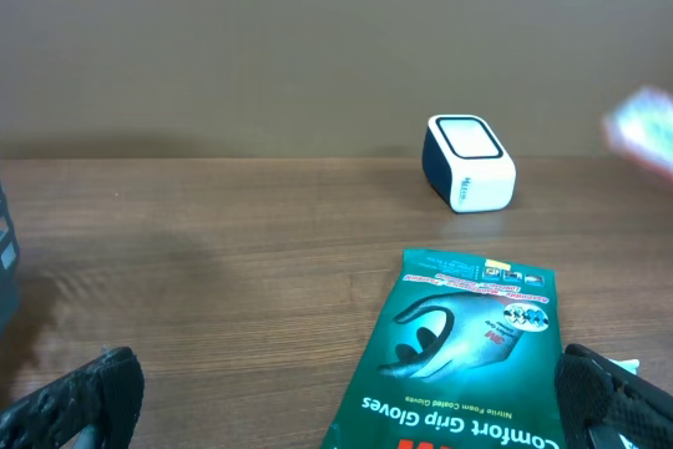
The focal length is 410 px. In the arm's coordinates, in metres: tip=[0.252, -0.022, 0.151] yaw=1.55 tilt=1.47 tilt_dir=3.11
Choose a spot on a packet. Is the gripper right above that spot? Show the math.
Packet: at (451, 388)
Where the gripper would land: below the image
Gap right in the image ≈ 0.075 m
Gap up in the image ≈ 0.102 m
Image right, in the arm's axes = (cos(yaw), sin(yaw)) = (cos(1.55), sin(1.55)) = (0.021, 1.000)
Image up, in the arm's axes = (-sin(yaw), cos(yaw)) = (-1.000, 0.021)
Move = gap right × image right + gap up × image up = 0.075 × (0.021, 1.000) + 0.102 × (-1.000, 0.021) = (-0.100, 0.077) m
Target = tip + move = (0.252, -0.022) + (-0.100, 0.077) = (0.152, 0.055) m
Length of the move = √((-0.100)² + 0.077²) = 0.126 m
Lined up (within 0.02 m)? 0.126 ≥ 0.02, so no
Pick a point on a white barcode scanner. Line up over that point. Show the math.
White barcode scanner: at (467, 164)
Where the gripper would land: below the image
Gap right in the image ≈ 0.144 m
Gap up in the image ≈ 0.382 m
Image right, in the arm's axes = (cos(yaw), sin(yaw)) = (cos(1.55), sin(1.55)) = (0.021, 1.000)
Image up, in the arm's axes = (-sin(yaw), cos(yaw)) = (-1.000, 0.021)
Move = gap right × image right + gap up × image up = 0.144 × (0.021, 1.000) + 0.382 × (-1.000, 0.021) = (-0.379, 0.152) m
Target = tip + move = (0.252, -0.022) + (-0.379, 0.152) = (-0.127, 0.130) m
Length of the move = √((-0.379)² + 0.152²) = 0.408 m
Lined up already (within 0.02 m)? 0.408 ≥ 0.02, so no
